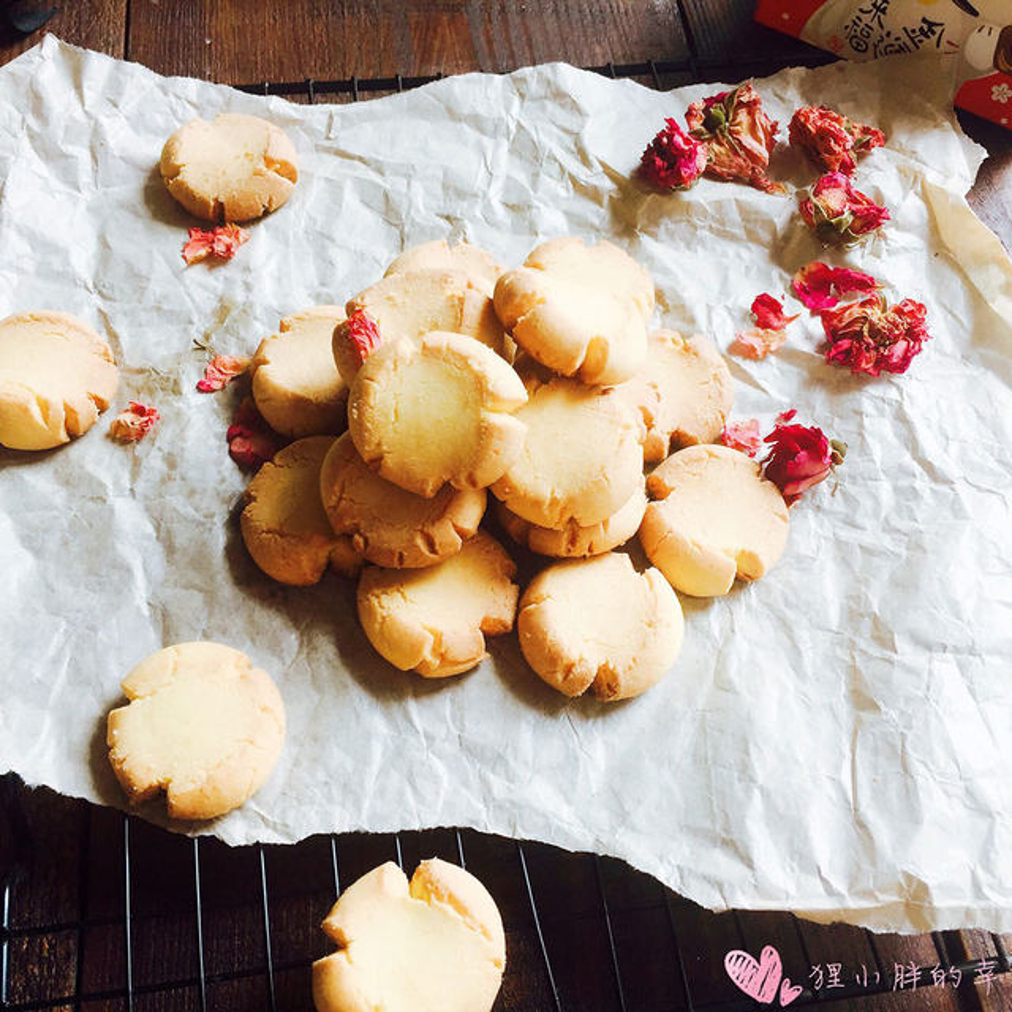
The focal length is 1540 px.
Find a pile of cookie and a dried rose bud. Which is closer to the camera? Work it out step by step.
Pile of cookie: at (513, 456), depth ≈ 38.2 cm
Dried rose bud: at (875, 336), depth ≈ 44.9 cm
Comparison: 38.2 < 44.9
Closer to the camera: pile of cookie
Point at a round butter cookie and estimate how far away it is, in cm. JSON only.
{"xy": [196, 729], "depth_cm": 37.7}
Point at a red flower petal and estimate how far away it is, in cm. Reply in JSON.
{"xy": [829, 283], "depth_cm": 47.0}
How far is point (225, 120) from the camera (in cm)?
46.8
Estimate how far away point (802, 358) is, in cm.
45.9
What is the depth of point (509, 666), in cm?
40.3
